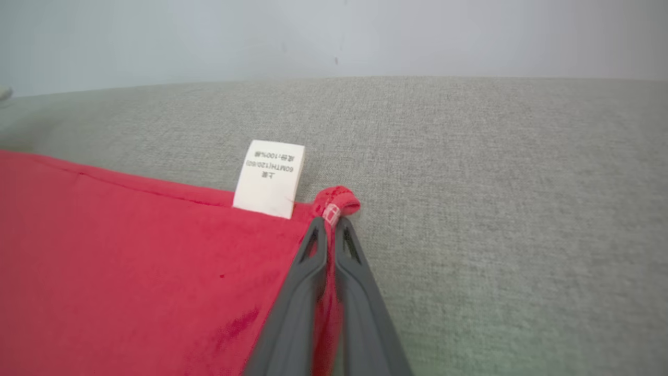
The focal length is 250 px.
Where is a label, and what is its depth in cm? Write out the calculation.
Location: (265, 192)
Opposite edges: (261, 212), (276, 142)
Apparent size = sqrt((276 - 261)^2 + (212 - 142)^2) = 72 px
Physical size ≈ 3.3 cm
Distance from the camera = focal length * physical size / apparent size = 250 * 3.3 / 72 = 11.5 cm
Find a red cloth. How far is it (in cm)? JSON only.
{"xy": [144, 268], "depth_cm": 10.2}
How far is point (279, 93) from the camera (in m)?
0.206
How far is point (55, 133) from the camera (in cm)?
20.9
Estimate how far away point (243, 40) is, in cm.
44.1
